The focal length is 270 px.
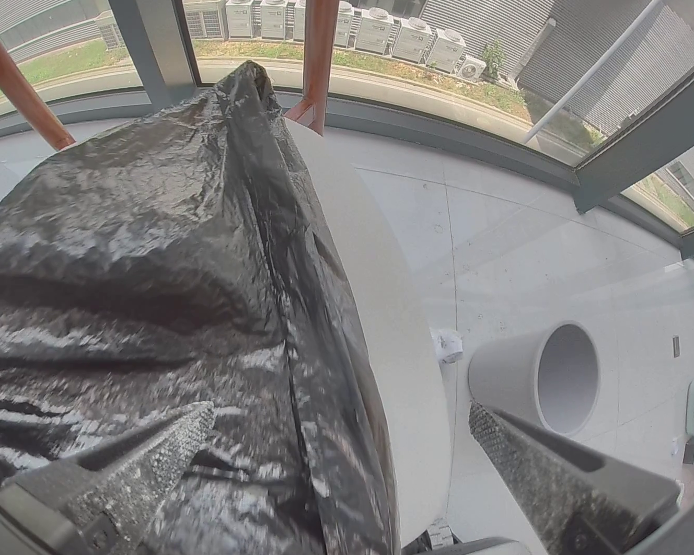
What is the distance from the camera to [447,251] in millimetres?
715

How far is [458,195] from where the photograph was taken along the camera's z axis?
779mm

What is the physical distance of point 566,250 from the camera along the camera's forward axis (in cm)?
82.1

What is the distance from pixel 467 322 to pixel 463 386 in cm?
16.3

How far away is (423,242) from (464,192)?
0.819 feet

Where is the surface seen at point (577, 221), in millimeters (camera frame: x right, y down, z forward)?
(925, -221, 883)

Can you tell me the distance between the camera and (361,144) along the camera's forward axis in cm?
76.3

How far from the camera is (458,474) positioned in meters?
0.557

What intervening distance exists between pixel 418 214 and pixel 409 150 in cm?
23.0

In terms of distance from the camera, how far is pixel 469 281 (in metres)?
0.704

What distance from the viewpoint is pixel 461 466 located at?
0.564m

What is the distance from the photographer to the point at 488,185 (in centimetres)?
81.9

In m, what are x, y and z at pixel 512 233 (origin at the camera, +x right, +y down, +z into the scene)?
(0.526, -0.139, 0.783)

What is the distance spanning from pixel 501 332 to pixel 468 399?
20.4 cm

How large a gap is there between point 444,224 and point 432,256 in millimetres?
114

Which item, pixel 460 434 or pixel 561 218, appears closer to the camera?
pixel 460 434

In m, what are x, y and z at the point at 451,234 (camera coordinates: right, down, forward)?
(0.295, -0.119, 0.733)

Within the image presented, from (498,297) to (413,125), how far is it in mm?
565

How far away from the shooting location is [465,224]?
29.64 inches

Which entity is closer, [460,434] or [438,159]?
[460,434]
